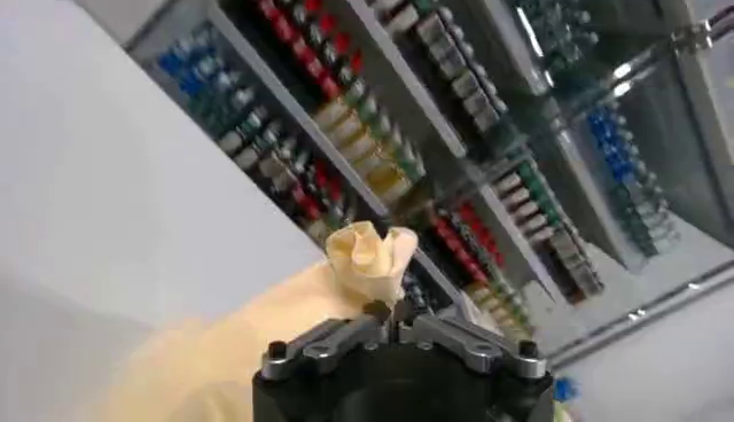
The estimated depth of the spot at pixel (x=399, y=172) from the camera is 1.38 m.
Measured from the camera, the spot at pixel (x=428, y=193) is 1.36 m away.
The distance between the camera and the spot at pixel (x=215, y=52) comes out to 1.32 m.
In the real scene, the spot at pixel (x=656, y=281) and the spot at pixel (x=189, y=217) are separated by 1.95 m, point to point.
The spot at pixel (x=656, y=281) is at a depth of 1.66 m.
